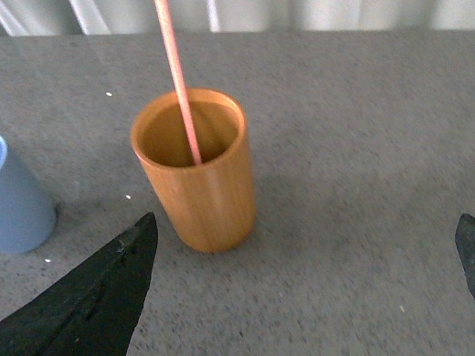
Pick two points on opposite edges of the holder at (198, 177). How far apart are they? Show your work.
Actual size ≈ 7.4 cm
Opposite edges: (156, 192), (249, 145)
Size in pixels = √((249 − 156)² + (192 − 145)²) = 104 px
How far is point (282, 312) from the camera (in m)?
0.30
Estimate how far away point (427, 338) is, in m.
0.28
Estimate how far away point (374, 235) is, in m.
0.34
